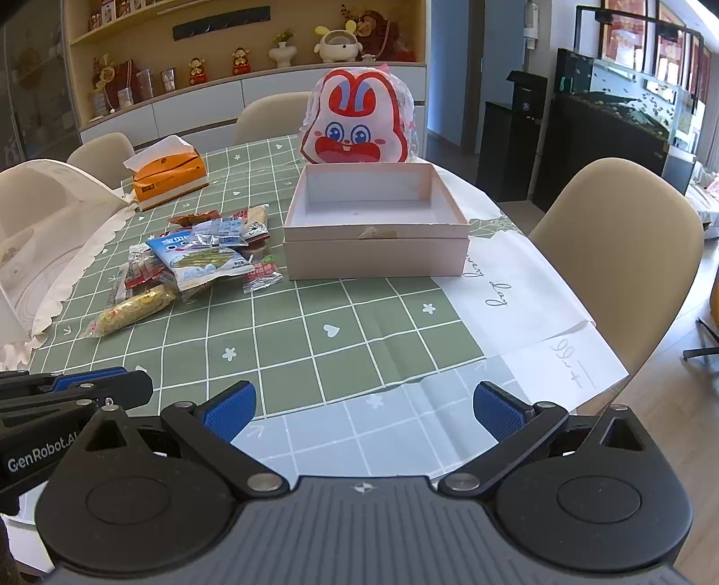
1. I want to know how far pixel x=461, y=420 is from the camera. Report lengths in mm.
248
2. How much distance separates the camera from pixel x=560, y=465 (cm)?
5.5
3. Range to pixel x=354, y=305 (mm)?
340
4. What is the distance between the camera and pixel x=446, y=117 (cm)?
303.6
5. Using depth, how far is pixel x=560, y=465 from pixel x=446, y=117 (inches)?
144.2
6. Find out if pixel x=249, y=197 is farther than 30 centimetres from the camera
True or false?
True.
